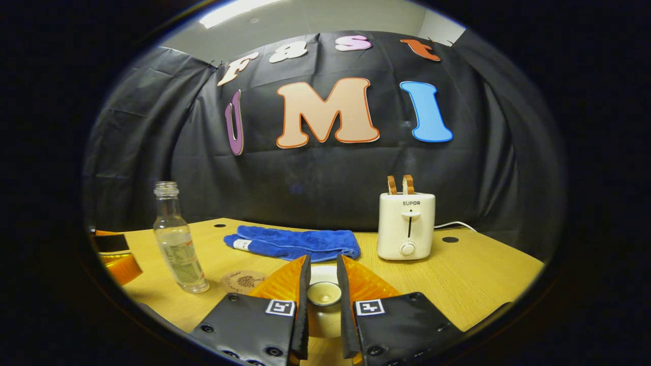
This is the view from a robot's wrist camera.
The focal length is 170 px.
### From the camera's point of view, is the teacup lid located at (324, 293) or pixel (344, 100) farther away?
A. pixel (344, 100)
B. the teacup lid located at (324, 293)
A

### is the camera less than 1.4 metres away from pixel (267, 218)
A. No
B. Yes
B

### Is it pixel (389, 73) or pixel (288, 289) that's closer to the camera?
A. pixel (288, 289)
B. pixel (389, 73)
A

